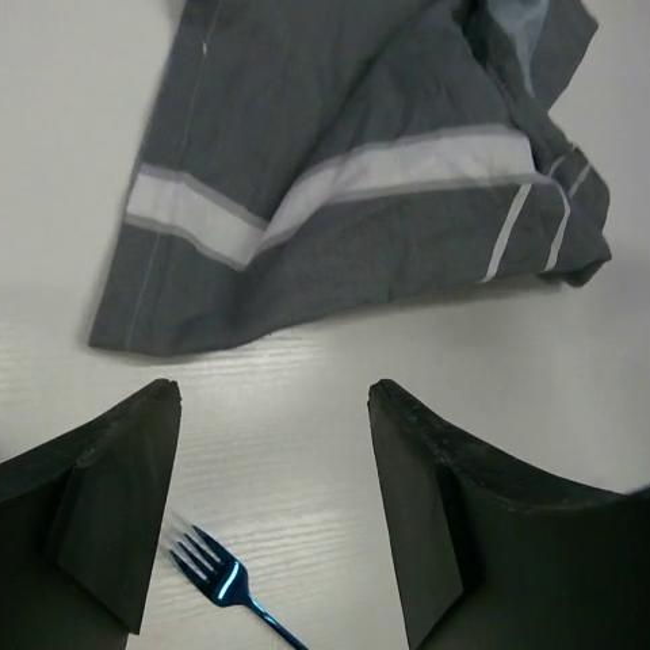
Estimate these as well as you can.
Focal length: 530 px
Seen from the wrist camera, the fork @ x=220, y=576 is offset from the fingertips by 0.034 meters to the left.
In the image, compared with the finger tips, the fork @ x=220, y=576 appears lower.
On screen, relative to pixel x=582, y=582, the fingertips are higher.
